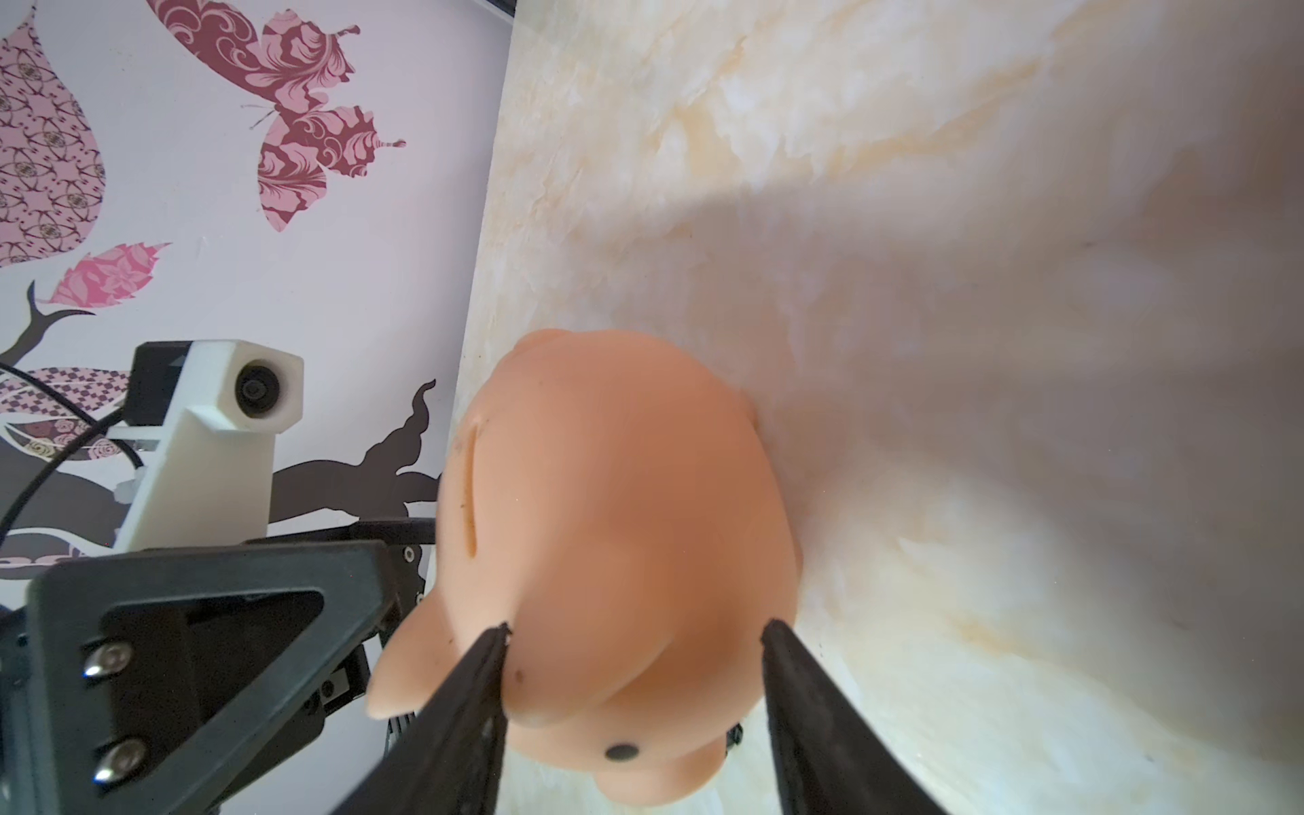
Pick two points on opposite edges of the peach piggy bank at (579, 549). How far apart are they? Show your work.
Real size ≈ 8.5 cm
Edges: (439, 500), (773, 618)
Size in pixels = √((773 - 439)² + (618 - 500)²) = 354 px
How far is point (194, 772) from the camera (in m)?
0.103
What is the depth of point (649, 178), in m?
0.249
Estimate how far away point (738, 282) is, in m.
0.192
